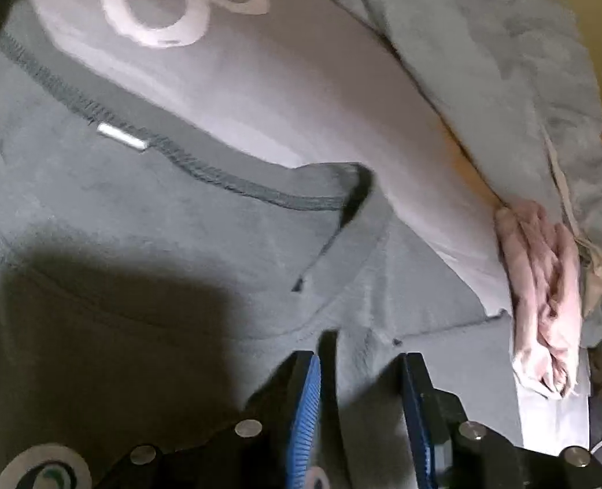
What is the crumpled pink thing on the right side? It is a bunched-up piece of pink cloth.
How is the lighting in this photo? It is fairly dim, with a dark shadow falling across the lower left.
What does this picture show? A gripper with two dark, blue-edged fingers is over a grey shirt laid on a pale surface, with more grey fabric and a bunched pink cloth at the right.
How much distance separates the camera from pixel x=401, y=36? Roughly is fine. 0.30 m
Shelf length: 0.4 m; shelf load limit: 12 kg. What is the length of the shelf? 0.4 m
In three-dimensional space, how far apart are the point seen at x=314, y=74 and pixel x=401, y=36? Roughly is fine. 0.15 m
